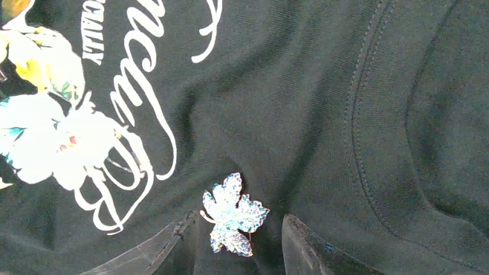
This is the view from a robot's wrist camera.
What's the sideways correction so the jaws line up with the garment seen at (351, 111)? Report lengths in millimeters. right by 50 millimeters
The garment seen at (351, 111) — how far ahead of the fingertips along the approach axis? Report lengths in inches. 1.3 inches
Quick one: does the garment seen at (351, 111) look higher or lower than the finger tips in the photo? higher
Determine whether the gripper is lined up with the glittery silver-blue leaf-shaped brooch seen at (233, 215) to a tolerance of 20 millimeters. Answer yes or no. yes
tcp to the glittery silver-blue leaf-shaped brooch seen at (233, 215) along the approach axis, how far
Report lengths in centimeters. 0.8 centimeters
